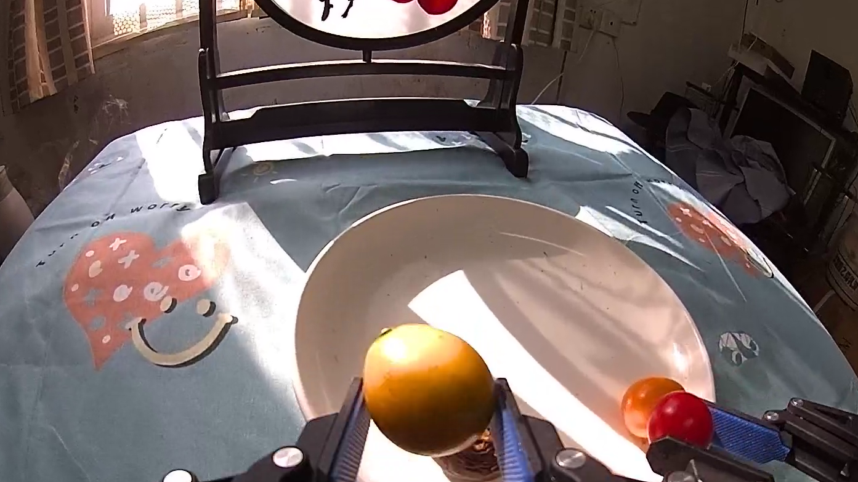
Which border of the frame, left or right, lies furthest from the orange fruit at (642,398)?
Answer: left
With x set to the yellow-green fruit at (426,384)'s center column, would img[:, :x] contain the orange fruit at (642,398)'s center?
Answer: no
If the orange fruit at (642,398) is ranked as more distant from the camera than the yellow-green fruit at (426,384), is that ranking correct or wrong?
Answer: correct
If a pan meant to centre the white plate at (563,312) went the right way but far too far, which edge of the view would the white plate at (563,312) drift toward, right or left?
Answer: left
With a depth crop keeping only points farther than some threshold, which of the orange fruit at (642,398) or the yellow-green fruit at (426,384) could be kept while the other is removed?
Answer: the orange fruit
